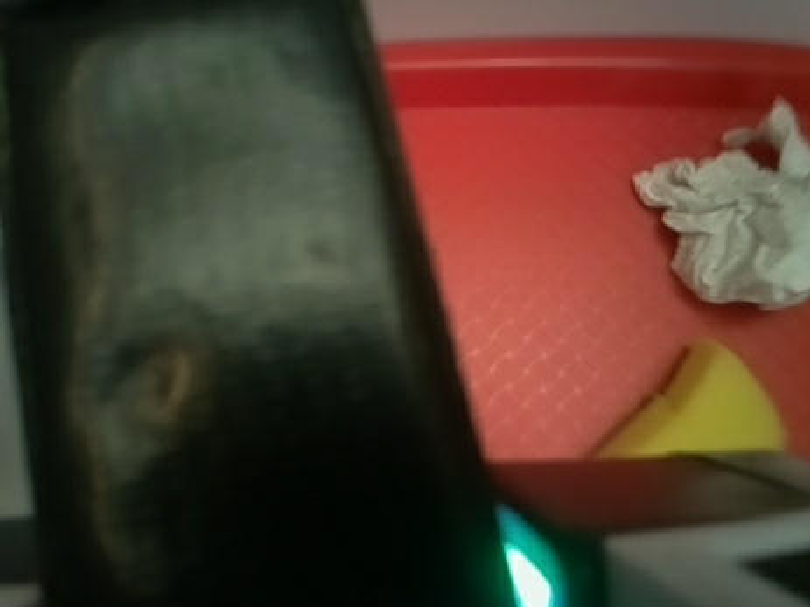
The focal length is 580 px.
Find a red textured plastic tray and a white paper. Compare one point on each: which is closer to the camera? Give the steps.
Red textured plastic tray: pixel (530, 135), depth ≈ 21.2 cm
White paper: pixel (760, 230), depth ≈ 16.7 cm
Compare the depths: 16.7 < 21.2
Closer: white paper
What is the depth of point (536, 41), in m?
0.202
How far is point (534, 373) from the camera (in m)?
0.201
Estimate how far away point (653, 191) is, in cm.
19.5
